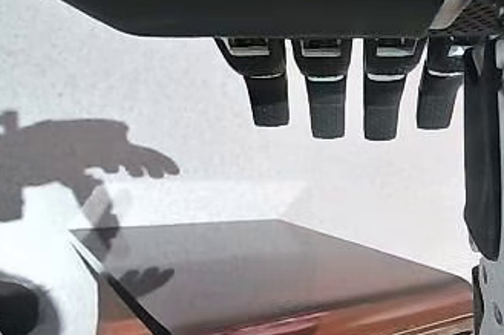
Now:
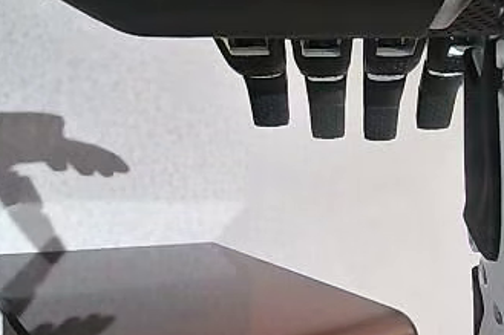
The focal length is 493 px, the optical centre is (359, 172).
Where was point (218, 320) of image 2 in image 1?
[286, 281]
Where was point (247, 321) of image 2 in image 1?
[313, 283]
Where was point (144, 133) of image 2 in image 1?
[213, 117]
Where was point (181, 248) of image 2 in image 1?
[250, 224]
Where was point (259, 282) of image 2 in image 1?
[324, 252]
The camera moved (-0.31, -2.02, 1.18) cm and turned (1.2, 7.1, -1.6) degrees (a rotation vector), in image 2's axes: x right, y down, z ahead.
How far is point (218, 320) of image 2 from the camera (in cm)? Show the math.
Same point in image 1: (286, 281)
Lens distortion: small
With the camera's turn undone = (286, 281) rotated by (-1.2, -7.1, 1.6) degrees = (218, 292)
Disparity in y = 292 - 320 = -28 px
Pixels from centre = 292 - 172 = 120 px
Depth = (focal length * move down - pixels from centre * move ahead) / disparity = (493 * (-2.02) - 120 * 1.18) / (-28) = (-995.86 - 141.6) / (-28) = -1137.46 / (-28) = 40.6 cm
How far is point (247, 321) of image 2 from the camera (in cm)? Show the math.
Same point in image 1: (313, 283)
Lens distortion: small
With the camera's turn undone = (313, 283) rotated by (-1.2, -7.1, 1.6) degrees = (247, 294)
Disparity in y = 294 - 321 = -27 px
Pixels from centre = 294 - 172 = 122 px
Depth = (focal length * move down - pixels from centre * move ahead) / disparity = (493 * (-2.02) - 122 * 1.18) / (-27) = (-995.86 - 143.96) / (-27) = -1139.82 / (-27) = 42.2 cm
